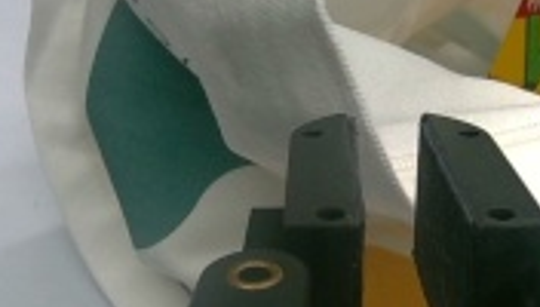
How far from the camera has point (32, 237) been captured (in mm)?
261

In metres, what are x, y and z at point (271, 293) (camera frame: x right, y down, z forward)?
(0.000, 0.015, 0.072)

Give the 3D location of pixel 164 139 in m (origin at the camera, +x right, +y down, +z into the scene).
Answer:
(-0.031, -0.004, 0.203)

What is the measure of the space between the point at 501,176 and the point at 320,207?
26mm

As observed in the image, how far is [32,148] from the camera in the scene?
30.0 centimetres

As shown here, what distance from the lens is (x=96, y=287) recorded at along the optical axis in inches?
9.71

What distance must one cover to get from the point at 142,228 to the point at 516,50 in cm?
16.5

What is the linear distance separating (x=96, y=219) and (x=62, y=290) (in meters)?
0.03

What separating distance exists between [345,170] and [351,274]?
0.68 inches

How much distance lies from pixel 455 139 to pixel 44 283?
187mm

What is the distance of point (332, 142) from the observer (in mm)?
101

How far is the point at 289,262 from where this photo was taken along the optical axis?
3.05 inches

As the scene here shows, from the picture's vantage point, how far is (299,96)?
13.7 centimetres

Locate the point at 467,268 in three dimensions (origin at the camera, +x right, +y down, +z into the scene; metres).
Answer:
(0.025, 0.014, 0.080)

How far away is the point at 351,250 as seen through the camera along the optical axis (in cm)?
8.2

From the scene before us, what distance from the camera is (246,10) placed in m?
0.14

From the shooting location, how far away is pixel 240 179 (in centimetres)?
19.5
